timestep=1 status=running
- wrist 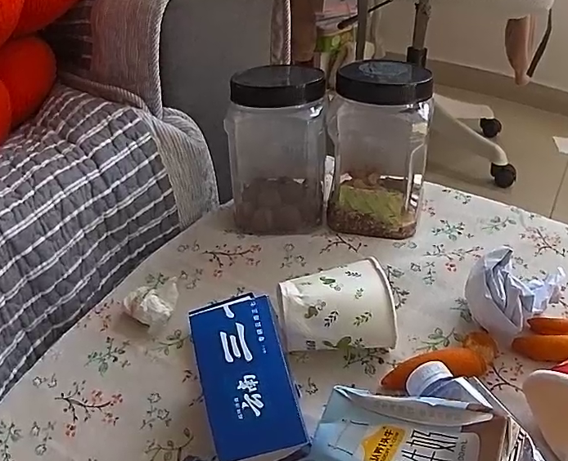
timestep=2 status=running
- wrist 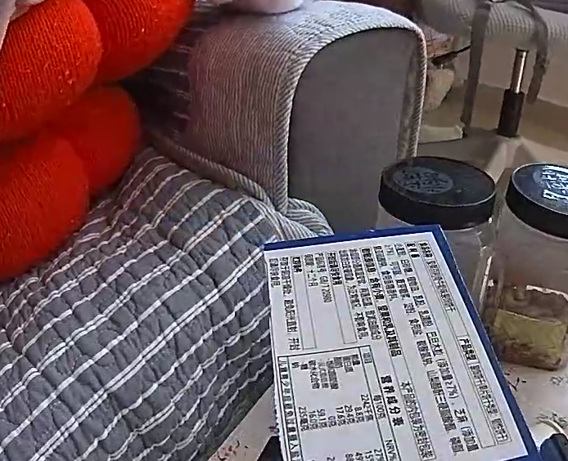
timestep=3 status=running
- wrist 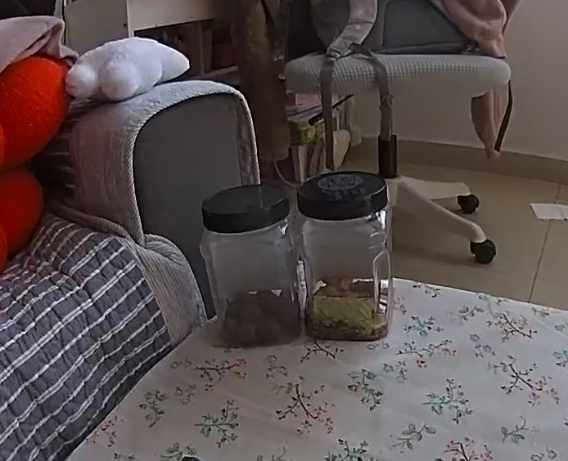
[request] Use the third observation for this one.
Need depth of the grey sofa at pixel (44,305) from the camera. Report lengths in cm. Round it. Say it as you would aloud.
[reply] Forty-six centimetres
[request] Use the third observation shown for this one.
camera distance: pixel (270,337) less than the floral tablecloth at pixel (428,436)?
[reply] No
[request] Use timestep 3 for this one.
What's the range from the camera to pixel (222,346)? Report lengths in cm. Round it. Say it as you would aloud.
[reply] Fifty-five centimetres
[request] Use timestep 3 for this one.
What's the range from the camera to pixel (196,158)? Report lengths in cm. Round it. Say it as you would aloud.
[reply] Sixty-one centimetres
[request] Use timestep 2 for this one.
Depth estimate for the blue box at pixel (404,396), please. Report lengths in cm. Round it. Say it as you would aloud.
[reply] Eleven centimetres
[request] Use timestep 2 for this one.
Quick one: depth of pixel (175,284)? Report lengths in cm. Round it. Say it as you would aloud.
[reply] Thirty-five centimetres
